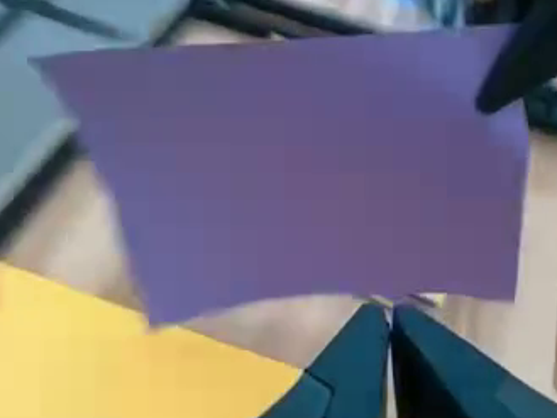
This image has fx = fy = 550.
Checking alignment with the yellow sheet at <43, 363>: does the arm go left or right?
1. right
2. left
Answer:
2
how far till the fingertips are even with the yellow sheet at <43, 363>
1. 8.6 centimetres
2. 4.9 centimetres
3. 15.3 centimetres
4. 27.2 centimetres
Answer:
4
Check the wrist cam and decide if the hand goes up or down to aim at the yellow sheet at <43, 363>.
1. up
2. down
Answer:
2
